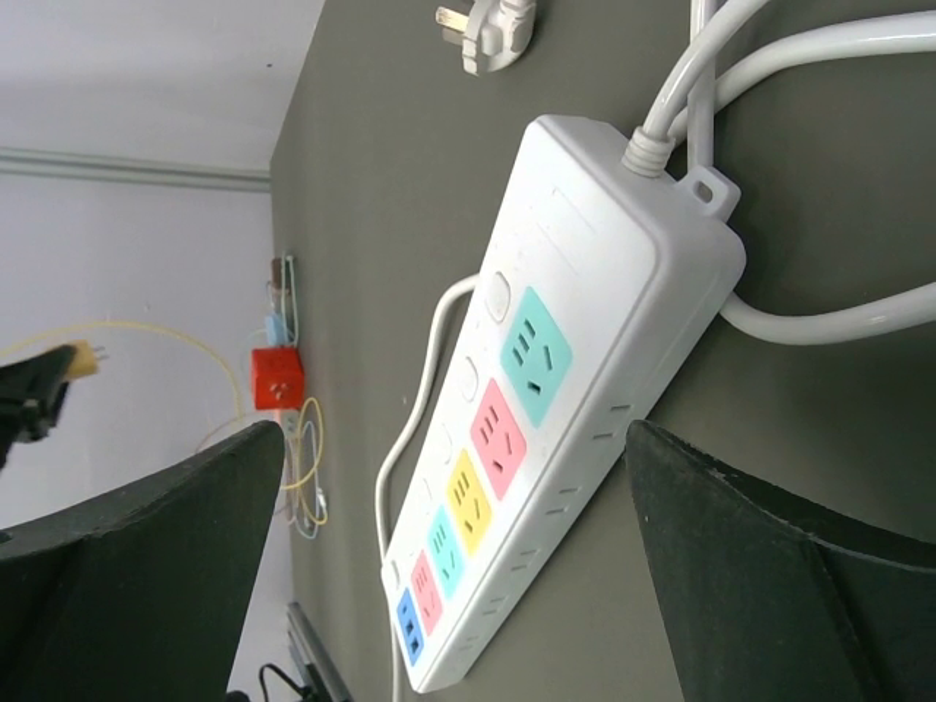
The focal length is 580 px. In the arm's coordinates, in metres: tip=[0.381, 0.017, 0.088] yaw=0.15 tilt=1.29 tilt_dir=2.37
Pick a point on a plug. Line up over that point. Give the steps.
Plug: at (495, 32)
Where the gripper would land: (579, 426)
Offset right in the image ≈ -0.069 m
Offset up in the image ≈ 0.153 m
Image right, in the arm's axes = (cos(yaw), sin(yaw)) = (cos(0.15), sin(0.15)) = (0.989, 0.149)
Image up, in the arm's axes = (-sin(yaw), cos(yaw)) = (-0.149, 0.989)
Move = offset right × image right + offset up × image up = -0.069 × (0.989, 0.149) + 0.153 × (-0.149, 0.989) = (-0.091, 0.141) m
Goal = tip + move = (0.381, 0.017) + (-0.091, 0.141) = (0.290, 0.158) m
Length of the move = √((-0.091)² + 0.141²) = 0.168 m
Lined up already (within 0.02 m)? 0.168 ≥ 0.02, so no
